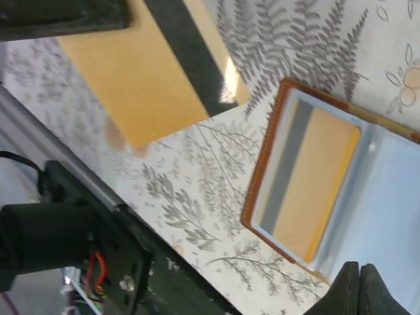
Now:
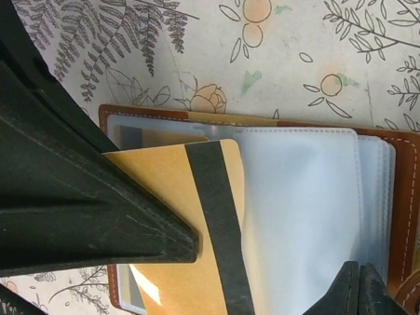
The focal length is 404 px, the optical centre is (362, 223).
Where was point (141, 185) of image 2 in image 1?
moved
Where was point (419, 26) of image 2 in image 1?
out of view
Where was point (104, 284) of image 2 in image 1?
[252, 260]
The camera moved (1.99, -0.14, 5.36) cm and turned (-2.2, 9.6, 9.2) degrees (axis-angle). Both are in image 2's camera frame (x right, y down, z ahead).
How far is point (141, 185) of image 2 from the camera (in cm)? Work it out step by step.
Same point in image 1: it moved, so can't triangulate
Estimated depth ~ 14.8 cm
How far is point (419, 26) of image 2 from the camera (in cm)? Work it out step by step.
Same point in image 1: out of view, so can't triangulate
Estimated depth ~ 13.4 cm
